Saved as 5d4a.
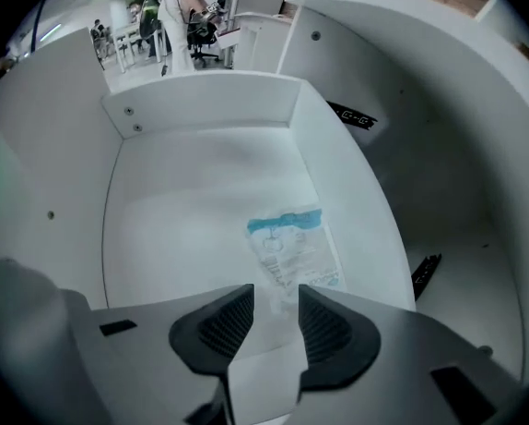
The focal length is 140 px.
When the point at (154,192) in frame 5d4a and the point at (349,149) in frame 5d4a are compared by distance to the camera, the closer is the point at (349,149) in frame 5d4a.
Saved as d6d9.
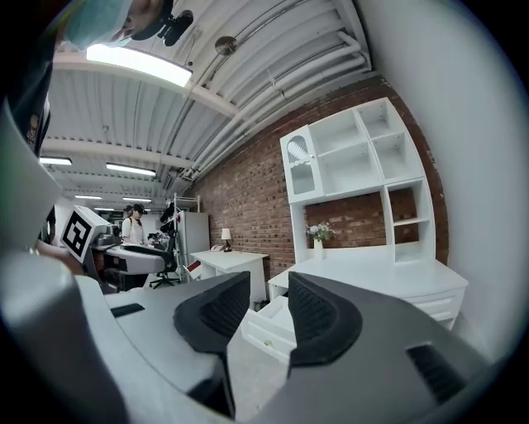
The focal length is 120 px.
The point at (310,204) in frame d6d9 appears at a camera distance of 49.0 inches.
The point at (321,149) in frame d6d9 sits 43.7 inches from the camera.
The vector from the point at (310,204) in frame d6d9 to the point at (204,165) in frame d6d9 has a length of 93.5 inches.
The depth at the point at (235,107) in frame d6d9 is 62.4 inches.
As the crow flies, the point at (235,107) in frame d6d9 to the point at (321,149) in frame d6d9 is 58.7 inches.
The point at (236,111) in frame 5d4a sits 7.4 inches from the camera.
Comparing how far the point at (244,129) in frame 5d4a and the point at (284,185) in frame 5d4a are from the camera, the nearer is the point at (284,185) in frame 5d4a.
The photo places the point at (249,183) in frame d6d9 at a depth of 73.9 inches.
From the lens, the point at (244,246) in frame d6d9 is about 74.4 inches away.
